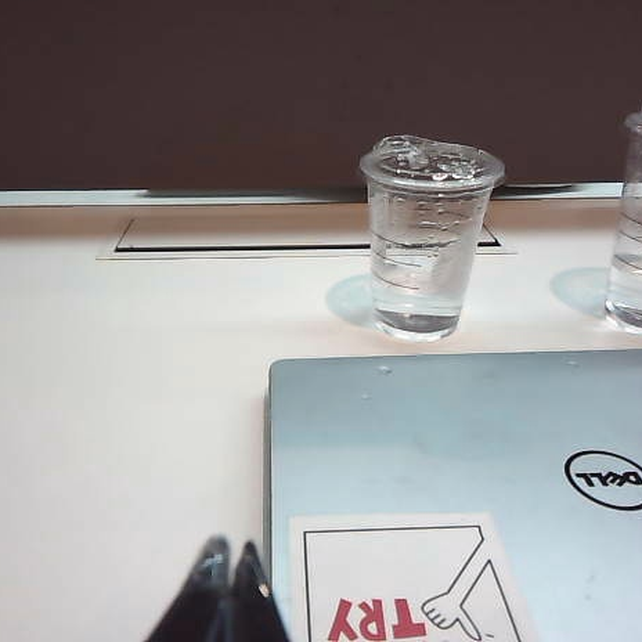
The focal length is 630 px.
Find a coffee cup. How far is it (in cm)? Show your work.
Position in the image: (428, 241)
Opposite edges: (382, 330), (440, 142)
Apparent span = sqrt((440 - 382)^2 + (330 - 142)^2) = 197 px
Physical span ≈ 14.0 cm
Distance = focal length * physical span / apparent span = 630 * 14.0 / 197 = 44.8 cm
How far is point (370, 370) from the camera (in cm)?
38.5
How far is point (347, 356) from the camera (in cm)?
43.8
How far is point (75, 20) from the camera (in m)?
0.62
